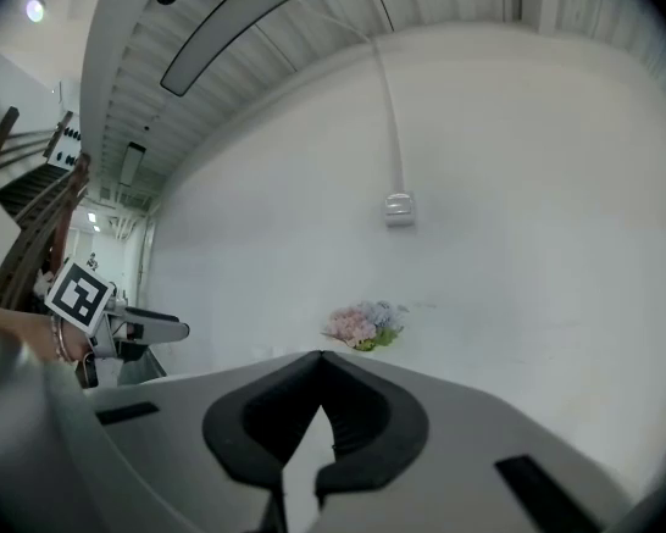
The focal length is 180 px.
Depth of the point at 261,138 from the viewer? ~950 millimetres
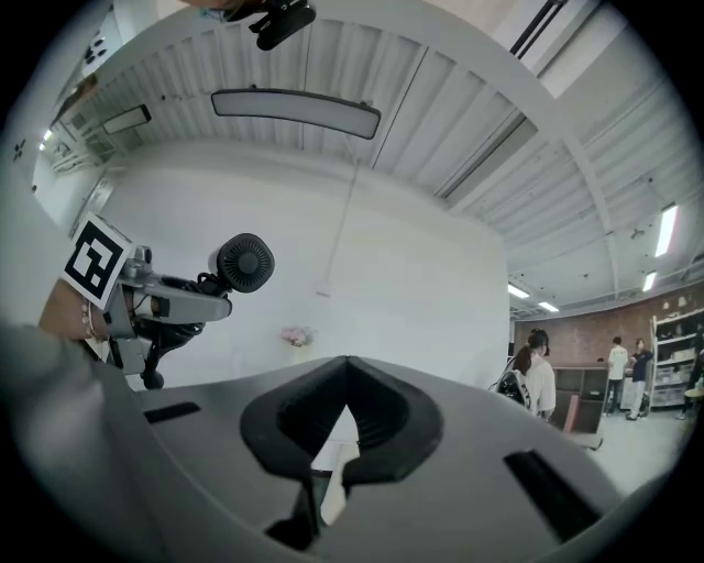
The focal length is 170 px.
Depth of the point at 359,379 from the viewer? ~90 millimetres
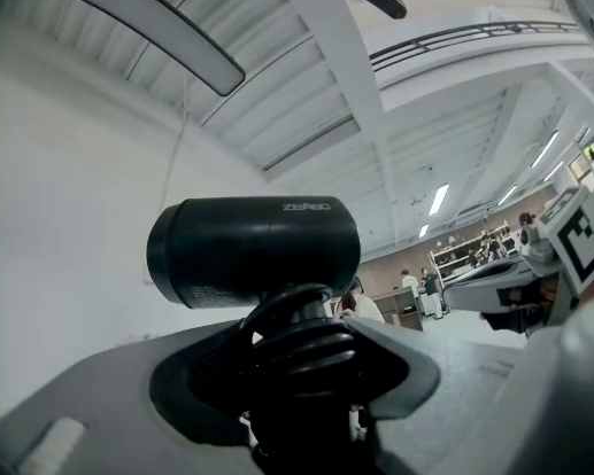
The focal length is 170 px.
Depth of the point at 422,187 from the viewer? ~2644 millimetres
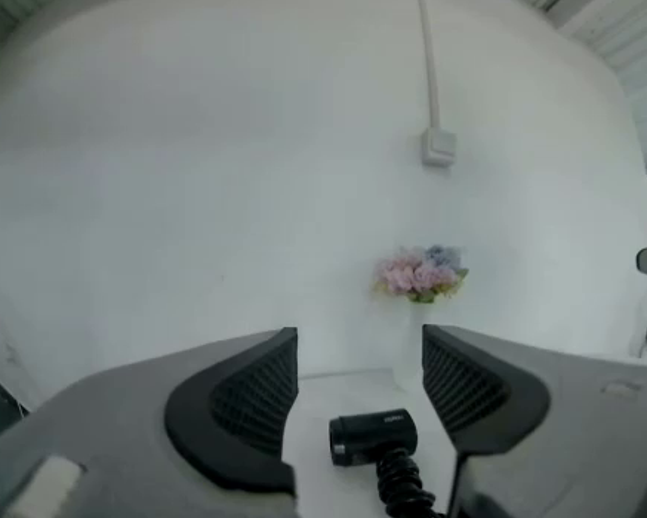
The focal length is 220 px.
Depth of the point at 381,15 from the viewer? ~467 millimetres
